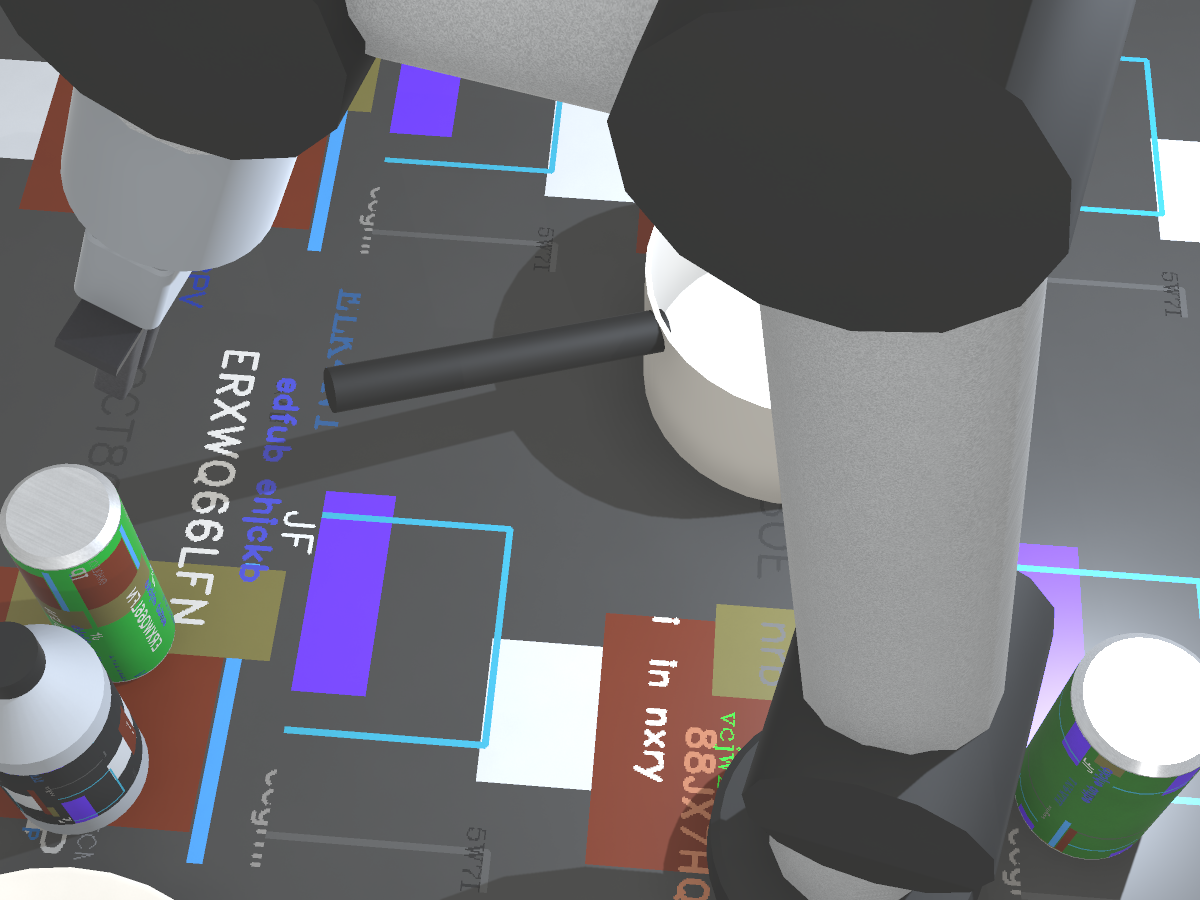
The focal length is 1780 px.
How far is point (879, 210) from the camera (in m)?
0.364
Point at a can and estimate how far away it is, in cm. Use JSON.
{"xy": [1113, 747], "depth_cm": 74.8}
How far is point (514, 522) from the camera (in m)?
0.936
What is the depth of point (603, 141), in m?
1.065
